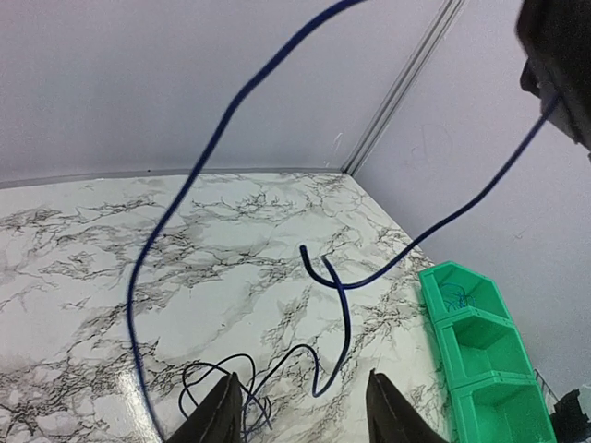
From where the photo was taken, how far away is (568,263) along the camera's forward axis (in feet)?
1.60

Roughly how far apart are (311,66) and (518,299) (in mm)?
662

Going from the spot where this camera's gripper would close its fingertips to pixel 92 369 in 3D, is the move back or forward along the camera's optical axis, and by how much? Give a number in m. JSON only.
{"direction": "forward", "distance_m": 0.136}

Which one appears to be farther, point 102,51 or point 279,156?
point 279,156

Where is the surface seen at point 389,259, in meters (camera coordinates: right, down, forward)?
(0.173, 0.063, 0.594)

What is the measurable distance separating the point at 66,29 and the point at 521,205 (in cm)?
84.3

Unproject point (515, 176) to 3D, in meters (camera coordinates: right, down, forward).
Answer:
(0.464, -0.110, 0.559)

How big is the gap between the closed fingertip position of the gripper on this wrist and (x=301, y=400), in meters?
0.25

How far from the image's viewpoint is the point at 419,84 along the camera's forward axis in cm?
68.8

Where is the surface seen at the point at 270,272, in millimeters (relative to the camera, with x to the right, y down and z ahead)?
(-43, 63, 432)

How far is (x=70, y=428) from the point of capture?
0.18 meters

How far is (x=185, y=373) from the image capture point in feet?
0.90

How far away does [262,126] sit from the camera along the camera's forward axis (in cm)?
57.7

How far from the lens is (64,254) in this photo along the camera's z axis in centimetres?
29.6

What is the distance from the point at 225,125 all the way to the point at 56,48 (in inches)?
12.42

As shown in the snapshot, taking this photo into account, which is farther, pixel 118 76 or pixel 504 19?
pixel 504 19

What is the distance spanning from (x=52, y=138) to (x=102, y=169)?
104 millimetres

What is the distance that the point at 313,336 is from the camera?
38.1cm

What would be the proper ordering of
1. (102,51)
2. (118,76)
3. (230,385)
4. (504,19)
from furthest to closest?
1. (504,19)
2. (118,76)
3. (102,51)
4. (230,385)

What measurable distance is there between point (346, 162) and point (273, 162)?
254 millimetres

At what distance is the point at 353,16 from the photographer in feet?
1.59

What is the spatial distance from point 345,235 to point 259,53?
0.36 metres

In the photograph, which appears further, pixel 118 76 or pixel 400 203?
pixel 400 203

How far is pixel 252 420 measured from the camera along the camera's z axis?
0.27m

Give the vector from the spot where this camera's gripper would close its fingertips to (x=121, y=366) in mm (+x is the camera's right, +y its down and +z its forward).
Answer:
(-175, 81, 154)

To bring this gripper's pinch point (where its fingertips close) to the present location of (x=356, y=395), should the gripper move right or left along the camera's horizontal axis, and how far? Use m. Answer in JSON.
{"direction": "right", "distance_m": 0.067}

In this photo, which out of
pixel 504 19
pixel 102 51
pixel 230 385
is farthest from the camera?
pixel 504 19
